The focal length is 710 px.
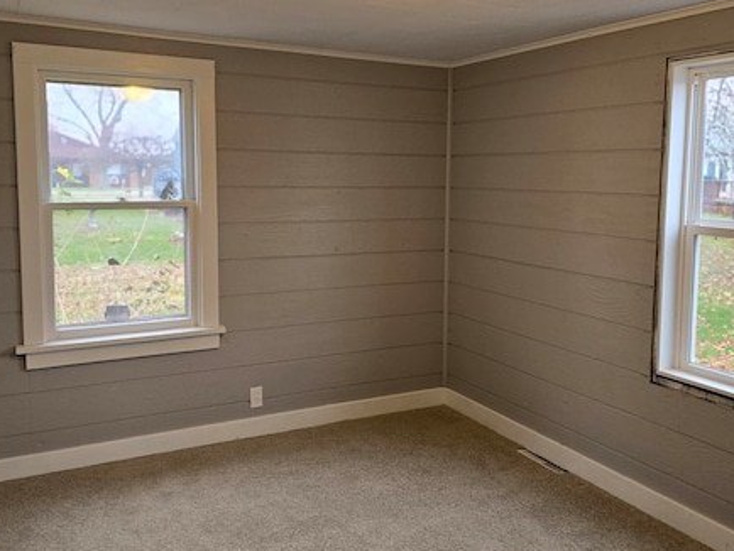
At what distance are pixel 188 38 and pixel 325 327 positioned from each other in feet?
5.87

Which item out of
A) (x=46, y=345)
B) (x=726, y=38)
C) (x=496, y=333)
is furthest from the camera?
(x=496, y=333)

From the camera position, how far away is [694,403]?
3.00 meters

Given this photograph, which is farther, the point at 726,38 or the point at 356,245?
the point at 356,245

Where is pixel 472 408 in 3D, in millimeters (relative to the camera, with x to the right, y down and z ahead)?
(659, 822, 4433)

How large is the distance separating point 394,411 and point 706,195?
234 centimetres

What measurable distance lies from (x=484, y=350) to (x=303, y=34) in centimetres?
211

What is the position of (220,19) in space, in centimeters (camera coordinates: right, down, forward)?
(-67, -118, 324)

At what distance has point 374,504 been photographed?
333cm

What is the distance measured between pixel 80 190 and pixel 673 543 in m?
3.18

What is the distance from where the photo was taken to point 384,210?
14.2ft

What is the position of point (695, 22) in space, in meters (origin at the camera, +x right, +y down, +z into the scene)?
(1.35, -1.04, 2.84)

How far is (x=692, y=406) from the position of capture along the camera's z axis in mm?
3006

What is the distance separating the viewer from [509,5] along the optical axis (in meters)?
2.84

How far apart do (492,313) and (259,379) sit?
1.41 m

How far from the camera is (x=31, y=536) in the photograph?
304 centimetres

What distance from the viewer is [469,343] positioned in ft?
14.6

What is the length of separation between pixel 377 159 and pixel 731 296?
6.96 ft

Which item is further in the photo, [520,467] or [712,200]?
[520,467]

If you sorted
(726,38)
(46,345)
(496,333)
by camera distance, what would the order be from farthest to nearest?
(496,333) → (46,345) → (726,38)

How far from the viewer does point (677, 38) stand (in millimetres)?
2919

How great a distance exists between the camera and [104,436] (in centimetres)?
377

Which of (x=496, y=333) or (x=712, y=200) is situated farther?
(x=496, y=333)
